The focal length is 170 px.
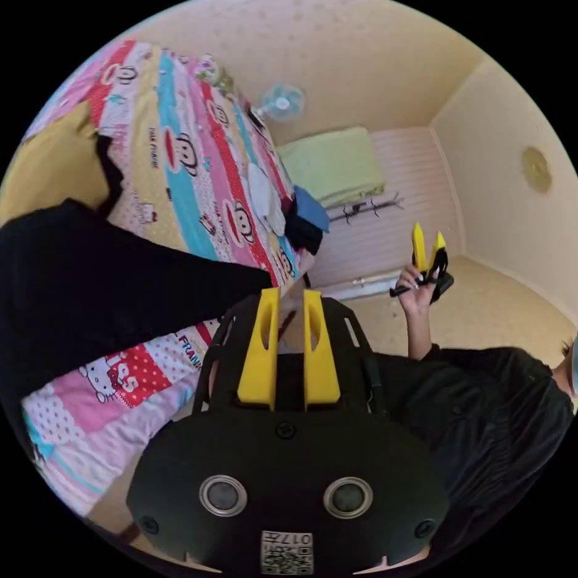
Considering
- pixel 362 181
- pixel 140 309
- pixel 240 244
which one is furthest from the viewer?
pixel 362 181

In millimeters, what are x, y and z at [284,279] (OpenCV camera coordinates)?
(-25, -58, 1014)

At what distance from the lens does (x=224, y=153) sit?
2.230 ft

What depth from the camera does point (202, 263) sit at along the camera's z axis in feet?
1.579

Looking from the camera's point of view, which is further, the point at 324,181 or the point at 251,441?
the point at 324,181

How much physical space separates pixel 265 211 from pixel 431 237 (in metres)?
2.979

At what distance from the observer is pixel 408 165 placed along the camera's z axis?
6.464 feet

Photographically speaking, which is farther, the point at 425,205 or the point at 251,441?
the point at 425,205

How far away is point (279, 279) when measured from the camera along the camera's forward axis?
3.096ft

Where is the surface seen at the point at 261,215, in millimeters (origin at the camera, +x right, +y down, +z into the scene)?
(-143, -374, 841)

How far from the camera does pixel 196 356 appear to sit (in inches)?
15.28

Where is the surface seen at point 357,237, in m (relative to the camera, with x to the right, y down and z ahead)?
(1.098, -0.840, 2.612)

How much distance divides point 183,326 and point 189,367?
103 millimetres

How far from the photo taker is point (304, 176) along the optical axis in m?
2.176

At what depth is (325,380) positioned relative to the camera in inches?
2.60

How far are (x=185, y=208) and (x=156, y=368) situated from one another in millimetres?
452

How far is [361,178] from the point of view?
206.7 centimetres

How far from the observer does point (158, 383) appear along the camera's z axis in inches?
10.85

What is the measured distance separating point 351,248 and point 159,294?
281.1cm

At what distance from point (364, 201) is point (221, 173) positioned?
7.782ft

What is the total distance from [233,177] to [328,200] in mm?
1998

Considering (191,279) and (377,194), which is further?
(377,194)

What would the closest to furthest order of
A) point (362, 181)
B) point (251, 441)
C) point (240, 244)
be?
point (251, 441) → point (240, 244) → point (362, 181)
